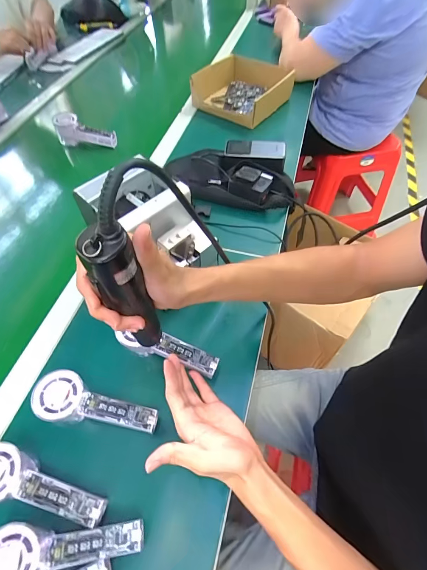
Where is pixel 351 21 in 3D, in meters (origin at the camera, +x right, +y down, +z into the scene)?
(0.349, -0.668, 0.784)

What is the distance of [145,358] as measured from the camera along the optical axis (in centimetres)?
44.8

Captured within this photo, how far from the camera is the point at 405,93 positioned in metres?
1.00

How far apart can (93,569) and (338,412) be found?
331 mm

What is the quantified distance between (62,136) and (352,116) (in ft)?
3.04

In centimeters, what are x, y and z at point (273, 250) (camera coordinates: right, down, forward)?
(11.3, -6.5, 58.7)

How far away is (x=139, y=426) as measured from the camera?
0.38 metres

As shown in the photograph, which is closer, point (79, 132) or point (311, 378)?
point (311, 378)

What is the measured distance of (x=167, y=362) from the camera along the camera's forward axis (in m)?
0.40

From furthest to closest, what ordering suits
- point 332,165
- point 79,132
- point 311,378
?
point 332,165 > point 79,132 > point 311,378

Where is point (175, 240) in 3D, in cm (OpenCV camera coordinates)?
(-5.6, -6.6, 45.3)

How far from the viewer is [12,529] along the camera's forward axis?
305 millimetres

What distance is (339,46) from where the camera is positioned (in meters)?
0.84

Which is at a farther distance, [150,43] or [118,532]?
[150,43]

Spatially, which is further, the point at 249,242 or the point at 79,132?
the point at 79,132

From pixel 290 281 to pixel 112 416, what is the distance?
0.880 ft

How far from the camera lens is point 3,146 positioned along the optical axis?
0.92 metres

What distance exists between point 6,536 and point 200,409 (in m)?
0.22

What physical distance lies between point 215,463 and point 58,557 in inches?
7.04

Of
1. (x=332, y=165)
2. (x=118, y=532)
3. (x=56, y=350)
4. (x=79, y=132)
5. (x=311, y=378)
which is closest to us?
(x=118, y=532)

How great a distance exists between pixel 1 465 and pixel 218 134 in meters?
0.78

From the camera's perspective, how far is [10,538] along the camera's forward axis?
0.30 meters

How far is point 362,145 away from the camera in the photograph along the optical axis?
1.15 m
